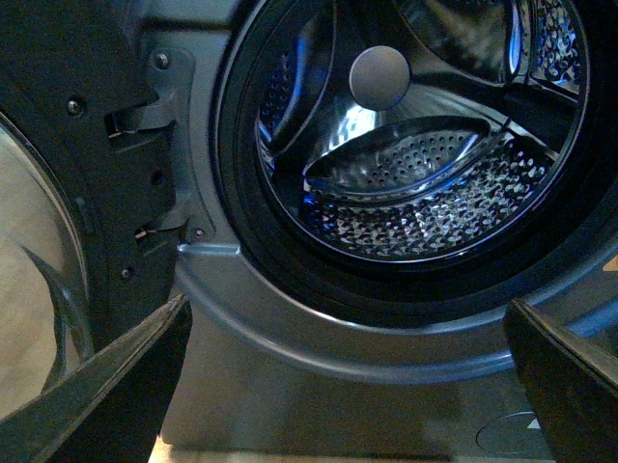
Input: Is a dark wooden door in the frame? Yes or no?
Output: no
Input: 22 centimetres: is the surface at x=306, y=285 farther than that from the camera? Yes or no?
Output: yes
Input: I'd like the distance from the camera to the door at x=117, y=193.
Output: about 24.9 centimetres
